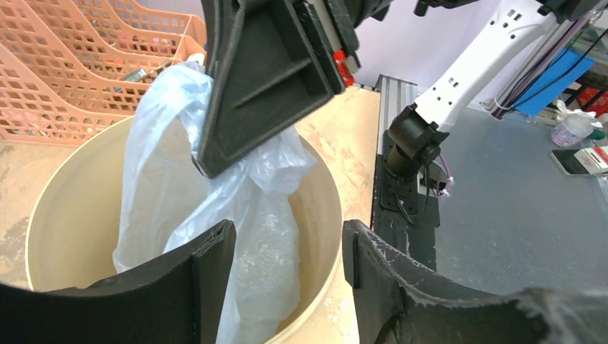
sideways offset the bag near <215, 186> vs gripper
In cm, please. 4.0 centimetres left, more or less.
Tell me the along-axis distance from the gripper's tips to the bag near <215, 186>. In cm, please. Estimated 2.1 centimetres.
